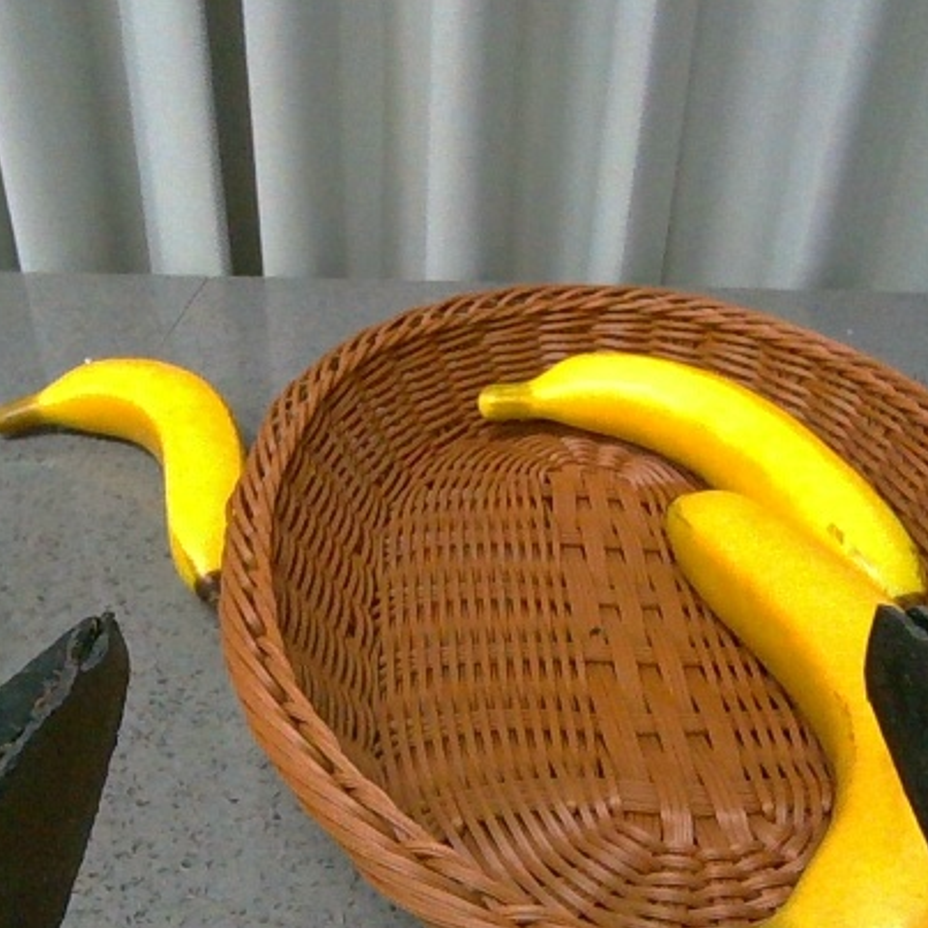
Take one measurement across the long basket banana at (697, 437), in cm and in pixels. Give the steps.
Actual span ≈ 15.9 cm
Edge pixels: (545, 371), (904, 527)
Span in the image = √((904 - 545)² + (527 - 371)²) = 391 px
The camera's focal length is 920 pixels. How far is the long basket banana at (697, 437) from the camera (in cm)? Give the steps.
Depth = focal length · actual span / span in the image = 920 · 15.9 / 391 = 37.4 cm
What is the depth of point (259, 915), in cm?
23.7
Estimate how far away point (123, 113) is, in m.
0.639
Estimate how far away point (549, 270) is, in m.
0.669
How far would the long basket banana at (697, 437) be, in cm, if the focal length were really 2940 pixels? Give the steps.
Depth = focal length · actual span / span in the image = 2940 · 15.9 / 391 = 119.6 cm
